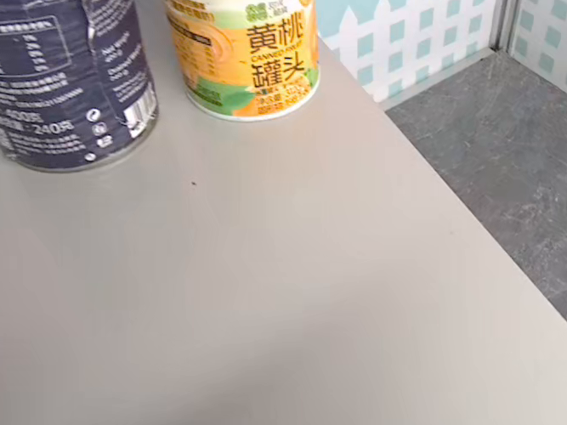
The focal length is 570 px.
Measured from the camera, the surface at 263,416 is 21 cm away.
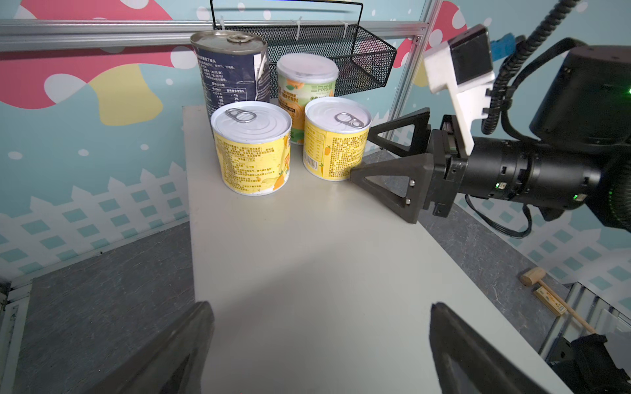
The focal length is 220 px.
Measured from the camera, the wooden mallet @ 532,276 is 59 cm away.
